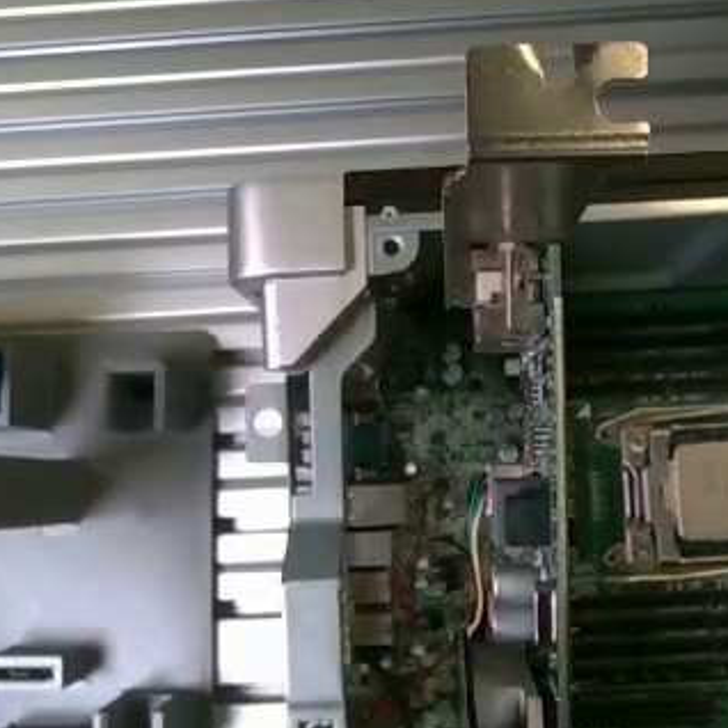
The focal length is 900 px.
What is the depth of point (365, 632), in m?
0.388
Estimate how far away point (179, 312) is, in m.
0.439
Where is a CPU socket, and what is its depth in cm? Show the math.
Pixel: (715, 475)
Opposite edges: (710, 406), (719, 568)
Size in pixels = sqrt((719 - 710)^2 + (568 - 406)^2) = 162 px
Physical size ≈ 7.2 cm
Depth = focal length * physical size / size in pixels = 900 * 7.2 / 162 = 40.0 cm
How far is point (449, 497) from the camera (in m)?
0.406
